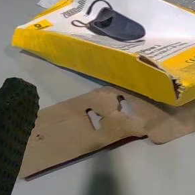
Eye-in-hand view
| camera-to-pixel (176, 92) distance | 5.3 inches |
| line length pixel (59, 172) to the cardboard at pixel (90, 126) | 1.3 inches |
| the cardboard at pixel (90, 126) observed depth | 6.8 inches |
